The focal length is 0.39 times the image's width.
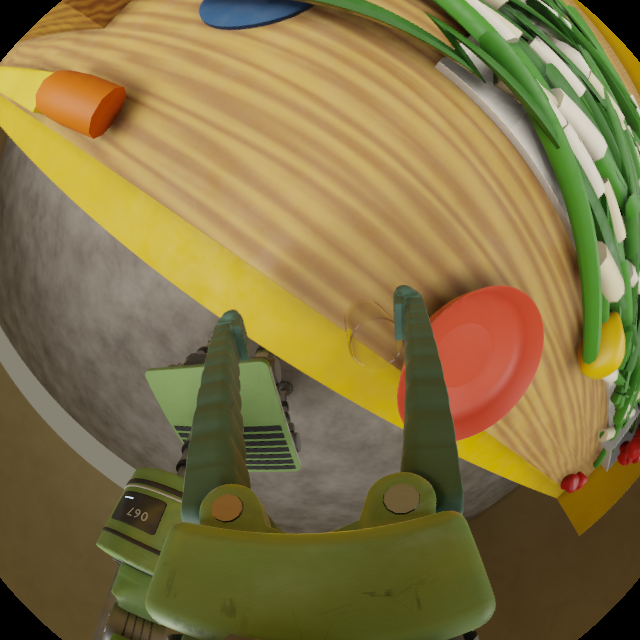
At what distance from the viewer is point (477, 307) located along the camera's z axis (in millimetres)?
305

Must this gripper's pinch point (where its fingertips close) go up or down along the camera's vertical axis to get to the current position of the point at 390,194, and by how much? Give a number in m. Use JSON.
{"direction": "up", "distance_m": 0.151}

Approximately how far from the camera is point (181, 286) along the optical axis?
36.7 centimetres

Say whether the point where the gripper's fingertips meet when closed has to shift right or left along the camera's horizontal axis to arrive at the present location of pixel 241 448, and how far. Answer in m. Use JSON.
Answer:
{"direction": "left", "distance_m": 0.034}

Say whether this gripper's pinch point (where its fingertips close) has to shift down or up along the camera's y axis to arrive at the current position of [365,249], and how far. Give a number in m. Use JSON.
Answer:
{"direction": "up", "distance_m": 0.084}

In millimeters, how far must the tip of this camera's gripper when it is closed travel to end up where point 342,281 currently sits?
92

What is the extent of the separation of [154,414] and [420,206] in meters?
2.054

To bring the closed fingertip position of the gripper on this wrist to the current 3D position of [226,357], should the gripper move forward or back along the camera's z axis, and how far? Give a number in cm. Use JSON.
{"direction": "back", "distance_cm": 8.6}

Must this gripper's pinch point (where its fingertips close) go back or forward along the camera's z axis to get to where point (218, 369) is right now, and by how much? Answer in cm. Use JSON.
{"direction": "back", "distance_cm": 10.2}

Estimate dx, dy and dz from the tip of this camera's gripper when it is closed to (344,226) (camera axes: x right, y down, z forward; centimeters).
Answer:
(3.1, -11.0, 5.0)

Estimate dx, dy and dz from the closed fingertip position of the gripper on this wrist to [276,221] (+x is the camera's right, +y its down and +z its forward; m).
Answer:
(-0.051, -0.116, 0.047)

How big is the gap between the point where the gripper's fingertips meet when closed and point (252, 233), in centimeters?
14.2

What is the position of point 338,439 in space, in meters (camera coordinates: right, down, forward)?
(0.126, 0.815, 1.553)

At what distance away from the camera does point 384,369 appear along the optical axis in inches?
16.72

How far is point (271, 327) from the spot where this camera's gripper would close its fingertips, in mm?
179

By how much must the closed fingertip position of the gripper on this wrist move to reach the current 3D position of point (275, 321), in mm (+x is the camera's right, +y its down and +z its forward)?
(-70, 5, 157)

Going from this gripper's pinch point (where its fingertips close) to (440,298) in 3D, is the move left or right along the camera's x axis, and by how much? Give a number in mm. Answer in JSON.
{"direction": "right", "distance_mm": 169}

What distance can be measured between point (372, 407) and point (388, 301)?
0.239 meters

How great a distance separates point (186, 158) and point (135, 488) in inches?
26.45

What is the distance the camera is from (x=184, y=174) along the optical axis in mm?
253
